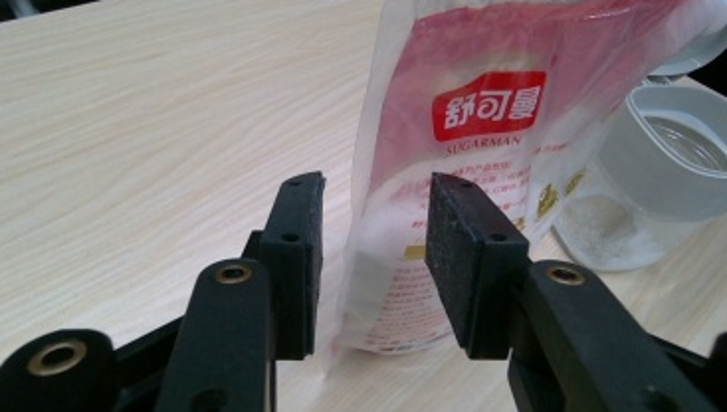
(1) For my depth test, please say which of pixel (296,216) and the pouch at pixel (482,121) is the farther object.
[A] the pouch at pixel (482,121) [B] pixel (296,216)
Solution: [A] the pouch at pixel (482,121)
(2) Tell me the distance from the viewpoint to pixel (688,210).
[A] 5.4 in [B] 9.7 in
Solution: [B] 9.7 in
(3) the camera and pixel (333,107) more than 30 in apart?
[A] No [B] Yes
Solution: [A] No
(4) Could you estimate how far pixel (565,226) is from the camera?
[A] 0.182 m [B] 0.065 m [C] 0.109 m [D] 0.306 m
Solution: [D] 0.306 m
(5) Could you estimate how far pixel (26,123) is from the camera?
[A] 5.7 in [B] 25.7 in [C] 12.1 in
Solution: [C] 12.1 in
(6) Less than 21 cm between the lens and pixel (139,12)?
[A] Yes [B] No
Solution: [B] No
